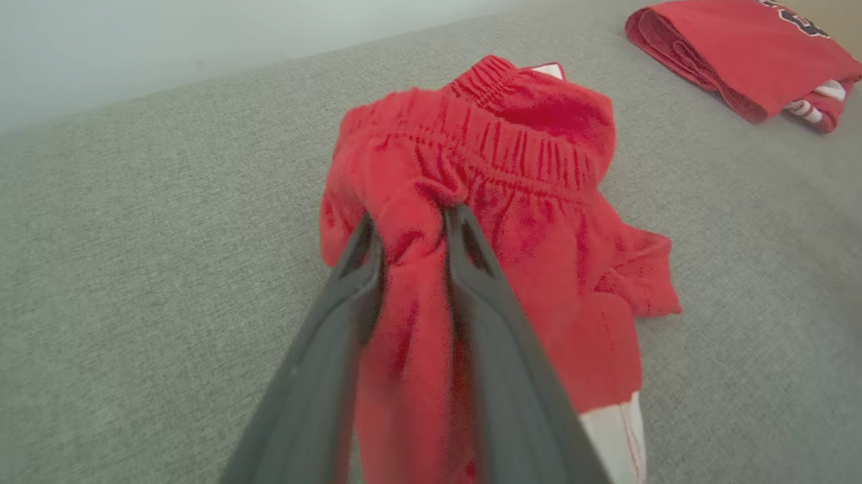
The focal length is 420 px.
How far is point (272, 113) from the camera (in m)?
0.278
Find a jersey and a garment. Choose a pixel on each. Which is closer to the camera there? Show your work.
Jersey: pixel (744, 46), depth ≈ 32.8 cm
Garment: pixel (511, 137), depth ≈ 11.9 cm
Compare the depths: 11.9 < 32.8
Answer: garment
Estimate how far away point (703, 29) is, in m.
0.331
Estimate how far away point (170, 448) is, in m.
0.144
